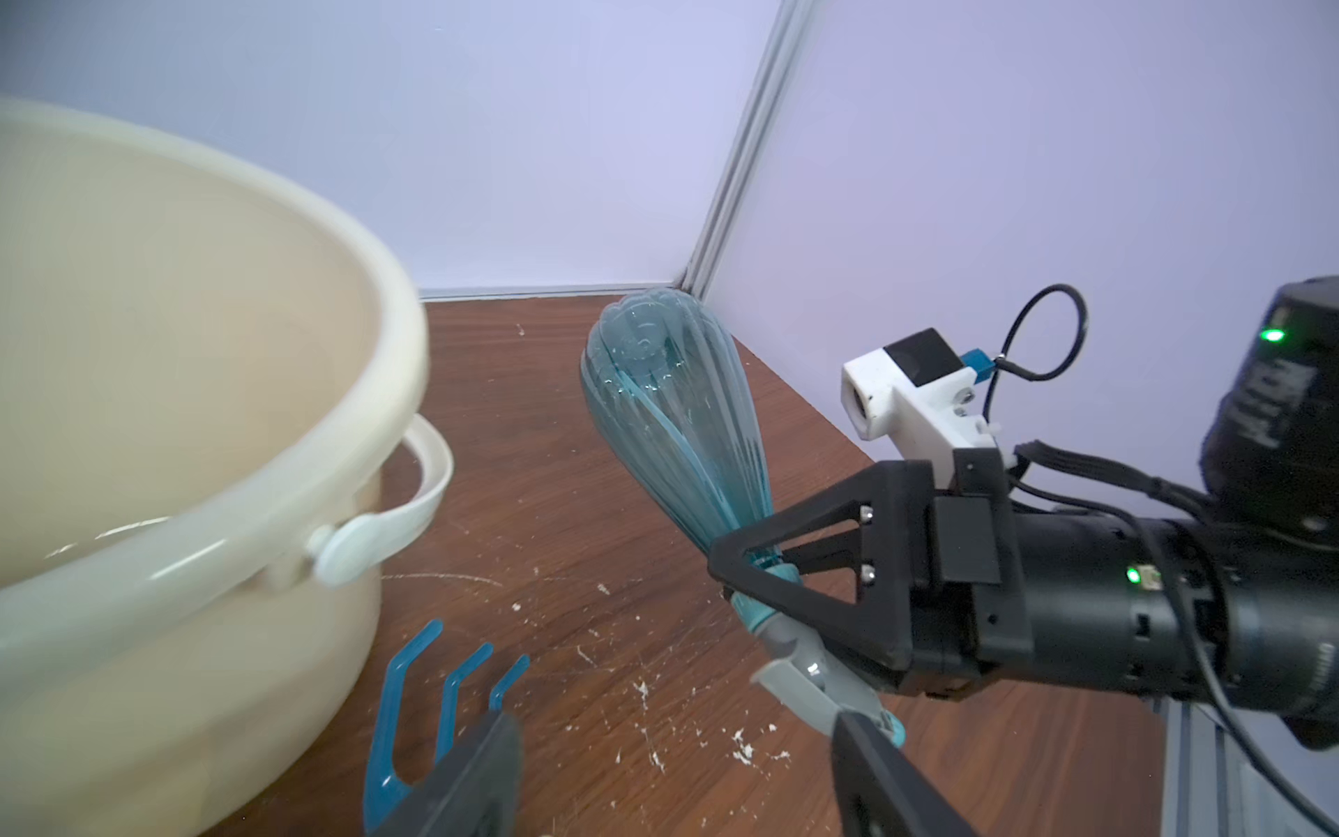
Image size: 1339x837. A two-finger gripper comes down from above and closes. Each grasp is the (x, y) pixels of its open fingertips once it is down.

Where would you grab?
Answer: [[462, 657], [472, 718]]

